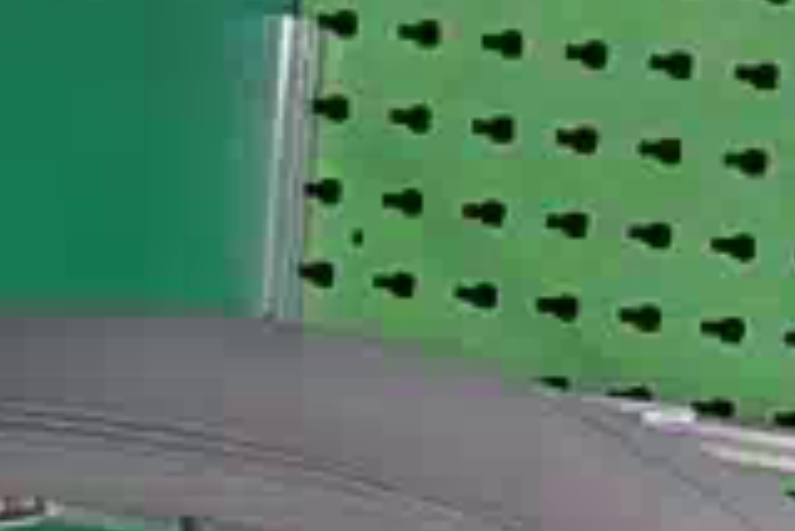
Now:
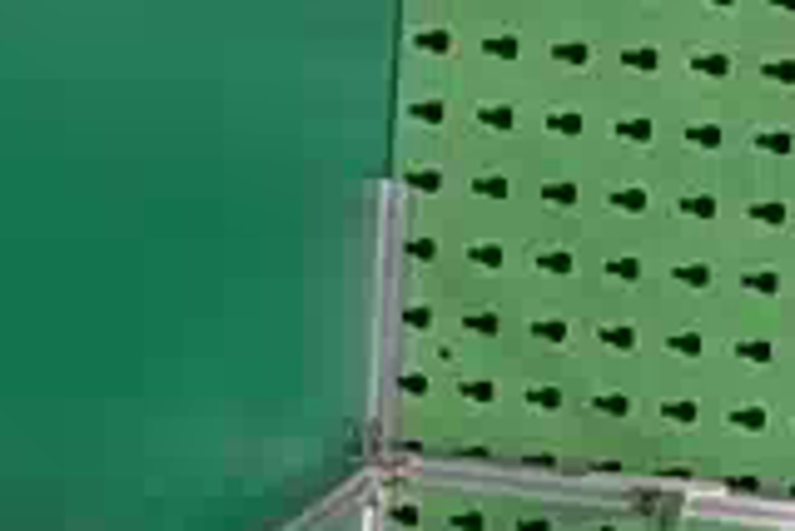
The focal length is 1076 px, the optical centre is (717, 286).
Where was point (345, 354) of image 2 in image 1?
[228, 222]
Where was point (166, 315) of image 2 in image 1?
out of view
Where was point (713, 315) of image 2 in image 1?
[686, 203]
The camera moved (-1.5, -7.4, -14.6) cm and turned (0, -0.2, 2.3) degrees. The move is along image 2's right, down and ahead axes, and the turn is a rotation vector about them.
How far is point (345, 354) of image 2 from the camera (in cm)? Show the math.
In image 1: (228, 222)
Lens distortion: small
Corrected for the turn = (228, 222) rotated by (0, 0.2, -2.3) degrees = (230, 242)
Disparity in x = 230 - 345 = -115 px
Pixels from centre = 230 - 717 = -487 px
Depth = (focal length × move right - pixels from centre × move ahead) / disparity = (1076 × (-1.5) - (-487) × (-14.6)) / (-115) = (-1614 - 7110.2) / (-115) = -8724.2 / (-115) = 75.9 cm
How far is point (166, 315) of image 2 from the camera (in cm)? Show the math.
In image 1: out of view, so can't triangulate
Depth ≈ 52.8 cm
